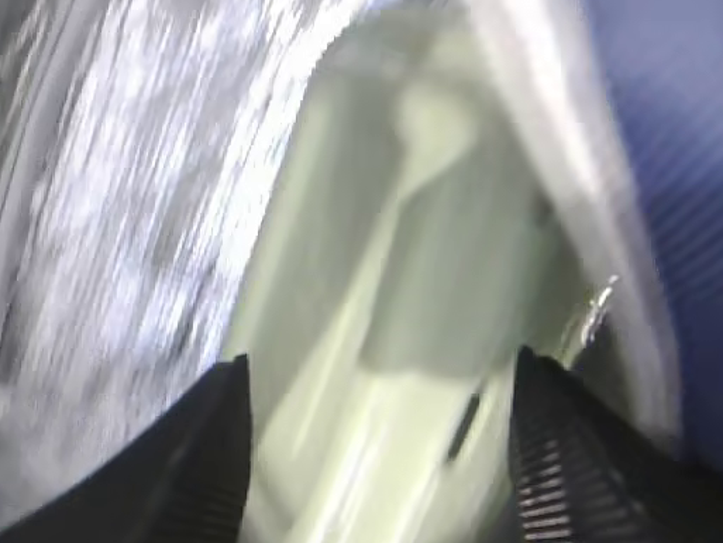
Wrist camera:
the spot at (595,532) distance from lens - 8.0 cm
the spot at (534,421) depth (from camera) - 10.3 cm
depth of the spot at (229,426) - 10.4 cm
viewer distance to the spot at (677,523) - 7.0 cm
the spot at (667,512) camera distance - 7.2 cm
